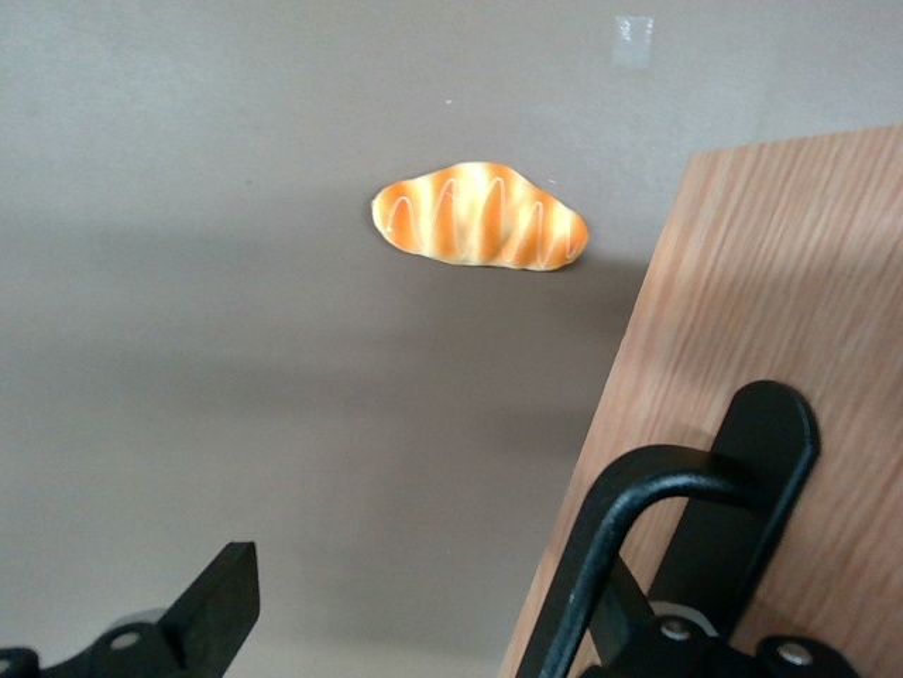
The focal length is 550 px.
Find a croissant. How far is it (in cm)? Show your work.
Location: (469, 212)
Edge pixels: (372, 206), (583, 221)
Size in the image = sqrt((583 - 372)**2 + (221 - 206)**2) = 212 px
True size ~ 13.1 cm
Depth = focal length * true size / size in the image = 550 * 13.1 / 212 = 34.0 cm
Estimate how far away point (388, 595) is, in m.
0.44
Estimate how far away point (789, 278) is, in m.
0.14
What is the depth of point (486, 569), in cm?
43.5
